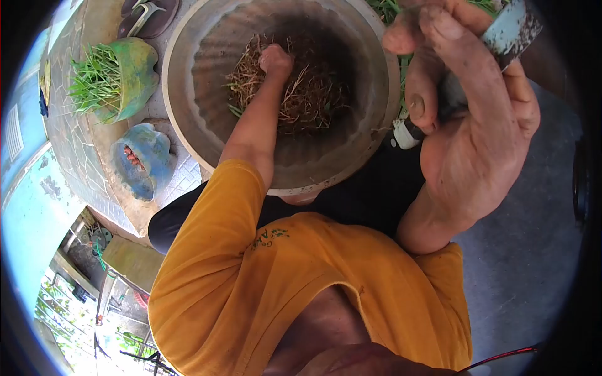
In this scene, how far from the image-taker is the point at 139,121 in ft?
1.56

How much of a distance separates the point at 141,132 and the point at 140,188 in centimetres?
24.1

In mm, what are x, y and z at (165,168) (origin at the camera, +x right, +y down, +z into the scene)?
(-379, -47, 475)

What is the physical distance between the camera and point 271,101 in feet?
1.03

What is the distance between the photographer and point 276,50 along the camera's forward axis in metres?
0.35

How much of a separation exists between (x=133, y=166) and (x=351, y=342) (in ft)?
2.63

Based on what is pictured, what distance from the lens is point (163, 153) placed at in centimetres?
46.3

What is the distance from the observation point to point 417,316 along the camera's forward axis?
129mm

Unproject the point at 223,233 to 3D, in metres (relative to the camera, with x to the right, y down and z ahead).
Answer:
(-0.068, 0.047, 0.172)

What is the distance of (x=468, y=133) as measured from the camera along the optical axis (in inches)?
4.56

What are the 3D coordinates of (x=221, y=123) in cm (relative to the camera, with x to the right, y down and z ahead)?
(-17.0, -14.3, 41.4)

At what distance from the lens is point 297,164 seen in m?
0.39

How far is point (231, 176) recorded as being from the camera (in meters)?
0.22

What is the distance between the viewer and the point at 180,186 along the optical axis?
647 millimetres
